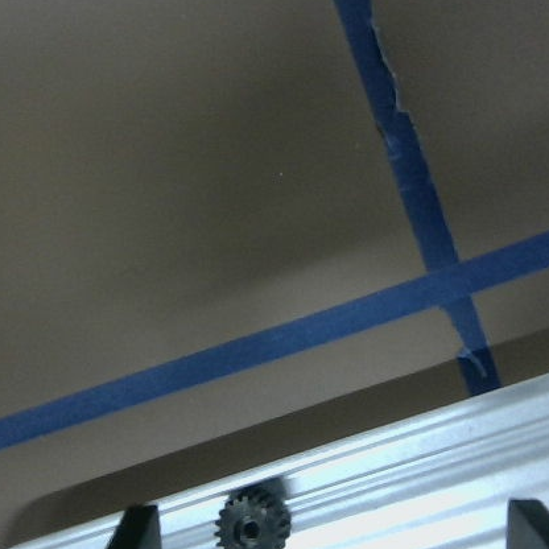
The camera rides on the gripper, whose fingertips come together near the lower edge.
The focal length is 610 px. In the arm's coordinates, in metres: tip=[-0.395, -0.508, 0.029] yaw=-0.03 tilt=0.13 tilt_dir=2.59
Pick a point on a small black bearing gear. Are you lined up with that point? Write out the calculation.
Small black bearing gear: pixel (254, 524)
Where the gripper would land: (335, 489)
Offset right in the picture: about -0.025 m
Offset up in the picture: about -0.009 m
Picture right, in the arm's axes = (cos(yaw), sin(yaw)) = (cos(-0.03), sin(-0.03)) = (1.000, -0.030)
Picture up, in the arm's axes = (-sin(yaw), cos(yaw)) = (0.030, 1.000)
Move = offset right * picture right + offset up * picture up = -0.025 * (1.000, -0.030) + (-0.009) * (0.030, 1.000) = (-0.025, -0.008) m
Goal = tip + move = (-0.395, -0.508) + (-0.025, -0.008) = (-0.420, -0.516) m
Length of the move = sqrt((-0.025)^2 + (-0.008)^2) = 0.026 m
Lined up (within 0.02 m)? 0.026 >= 0.02, so no
